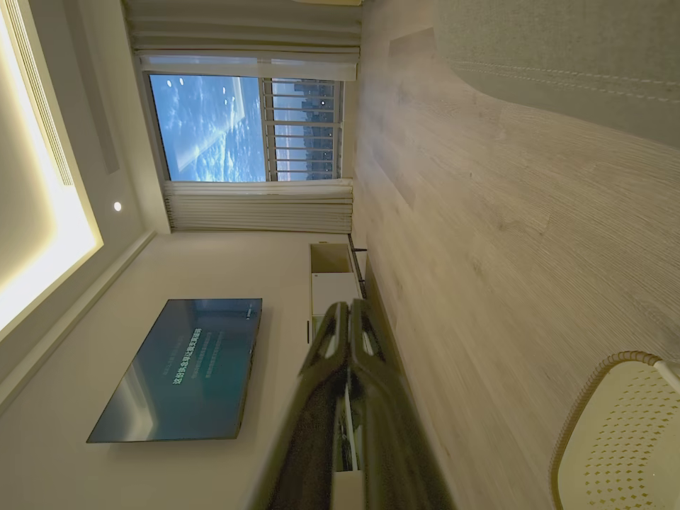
Find the basket. Give the pixel, then the depth in metres. If it isn't there, say missing.
(x=631, y=431), 0.43 metres

Give the depth of point (x=154, y=117) relative to the camera.
approximately 3.65 metres

Tell me how far into the scene point (x=6, y=297) sits, measured from the camera.
approximately 2.47 metres

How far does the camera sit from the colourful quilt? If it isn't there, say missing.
missing

